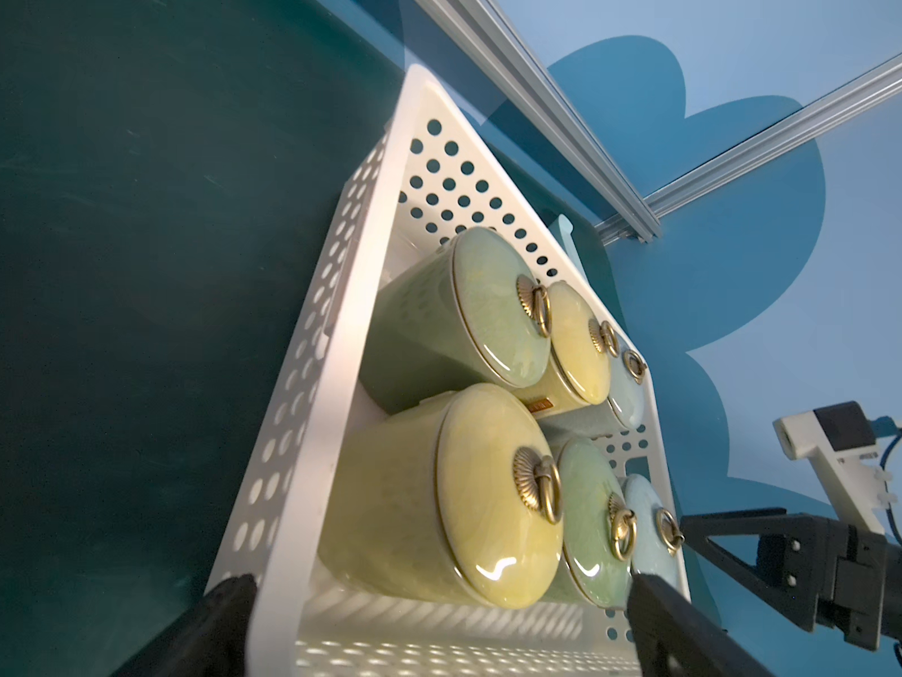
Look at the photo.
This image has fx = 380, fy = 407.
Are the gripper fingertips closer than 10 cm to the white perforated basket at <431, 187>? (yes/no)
no

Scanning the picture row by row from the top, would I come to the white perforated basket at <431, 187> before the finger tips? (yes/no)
yes

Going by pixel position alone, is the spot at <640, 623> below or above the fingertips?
below

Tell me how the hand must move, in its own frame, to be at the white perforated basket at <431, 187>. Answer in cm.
left: 1.1 cm / up: 7.5 cm / forward: 20.3 cm

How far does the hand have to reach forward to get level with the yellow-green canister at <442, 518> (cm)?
3.1 cm

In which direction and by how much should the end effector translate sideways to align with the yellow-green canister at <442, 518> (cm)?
left: 0.2 cm

